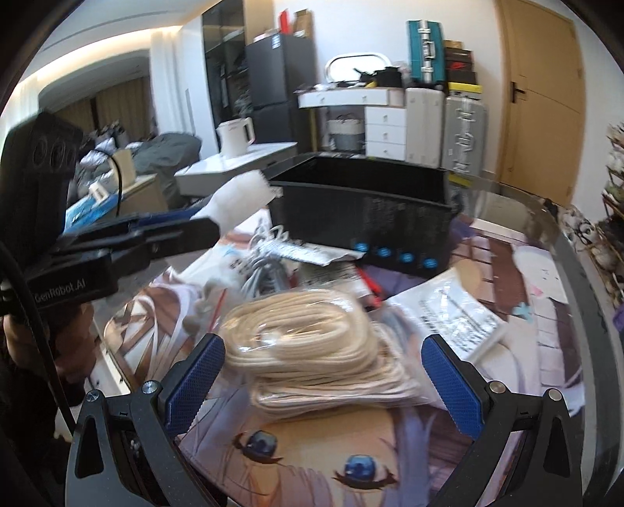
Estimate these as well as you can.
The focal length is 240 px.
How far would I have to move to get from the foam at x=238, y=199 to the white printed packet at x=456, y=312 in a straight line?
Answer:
I'd say 16.6 cm.
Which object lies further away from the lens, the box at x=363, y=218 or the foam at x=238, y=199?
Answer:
The box is farther.
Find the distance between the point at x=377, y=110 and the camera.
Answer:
The depth is 159.5 cm.
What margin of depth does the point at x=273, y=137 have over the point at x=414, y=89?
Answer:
My estimate is 83.2 cm.
